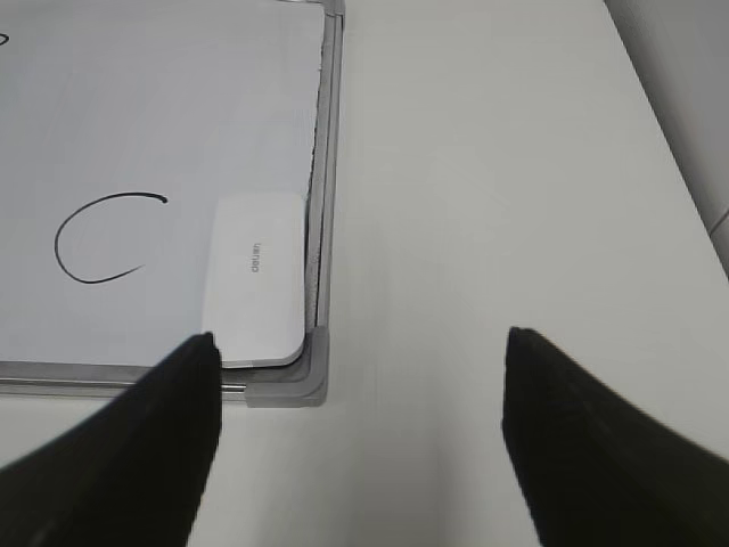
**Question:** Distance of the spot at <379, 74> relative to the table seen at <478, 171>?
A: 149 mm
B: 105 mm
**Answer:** A: 149 mm

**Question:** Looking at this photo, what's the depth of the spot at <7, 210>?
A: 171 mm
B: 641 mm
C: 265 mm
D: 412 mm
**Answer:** D: 412 mm

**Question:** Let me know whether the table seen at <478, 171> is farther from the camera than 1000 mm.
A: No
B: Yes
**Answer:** A: No

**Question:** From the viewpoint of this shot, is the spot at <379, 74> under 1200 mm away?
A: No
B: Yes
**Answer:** B: Yes

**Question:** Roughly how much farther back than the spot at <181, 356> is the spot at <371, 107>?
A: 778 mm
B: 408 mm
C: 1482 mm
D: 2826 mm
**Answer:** B: 408 mm

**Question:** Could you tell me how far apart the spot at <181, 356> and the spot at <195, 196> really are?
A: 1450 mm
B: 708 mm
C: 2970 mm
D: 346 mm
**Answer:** D: 346 mm

